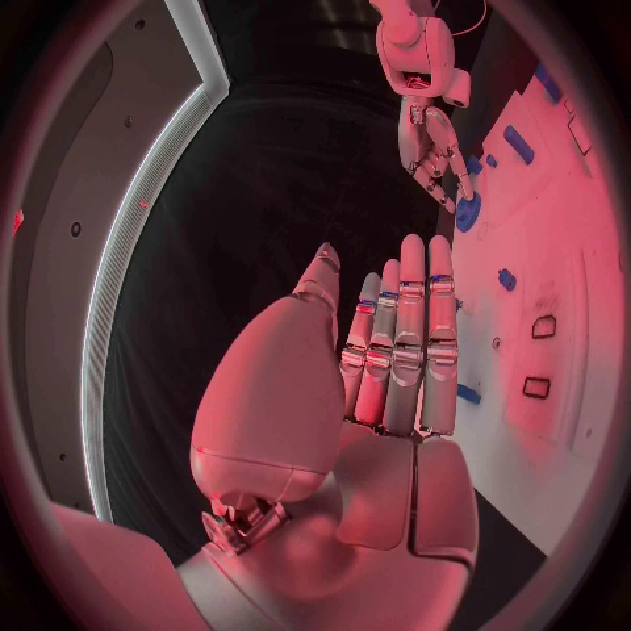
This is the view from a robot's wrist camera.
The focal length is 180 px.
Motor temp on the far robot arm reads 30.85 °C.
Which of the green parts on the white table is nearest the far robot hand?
The parts are blue, not green; the round one is nearest.

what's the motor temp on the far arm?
30.85 °C

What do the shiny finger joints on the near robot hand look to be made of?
Polished metal

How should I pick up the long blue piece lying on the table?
Pinch it across its narrow sides, near the middle.

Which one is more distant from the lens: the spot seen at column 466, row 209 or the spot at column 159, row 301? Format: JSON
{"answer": "spot at column 159, row 301"}

